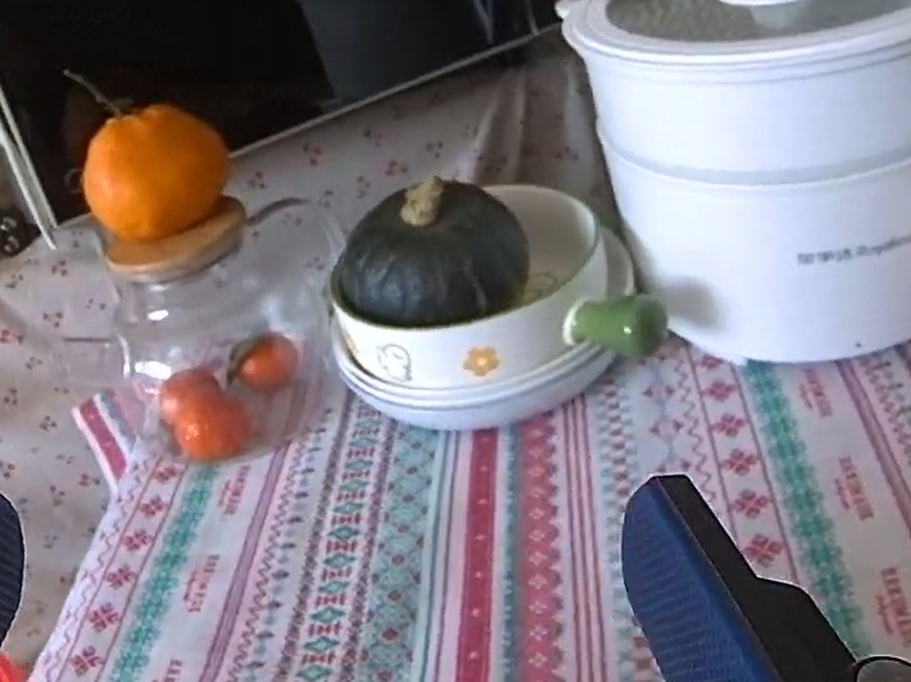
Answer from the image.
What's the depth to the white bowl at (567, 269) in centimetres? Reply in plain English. Maybe 50.1 centimetres.
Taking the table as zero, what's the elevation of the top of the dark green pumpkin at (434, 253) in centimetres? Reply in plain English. It reaches 11.3 centimetres.
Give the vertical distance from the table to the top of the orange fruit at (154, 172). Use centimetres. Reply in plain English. It reaches 19.3 centimetres.
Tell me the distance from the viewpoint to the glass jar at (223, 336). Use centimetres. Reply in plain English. Roughly 56.0 centimetres.
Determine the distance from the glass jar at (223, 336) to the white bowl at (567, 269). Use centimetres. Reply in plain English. approx 20.4 centimetres
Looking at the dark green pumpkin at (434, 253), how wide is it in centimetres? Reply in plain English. That'd be about 10.3 centimetres.
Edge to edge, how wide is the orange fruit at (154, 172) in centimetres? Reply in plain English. About 8.4 centimetres across.
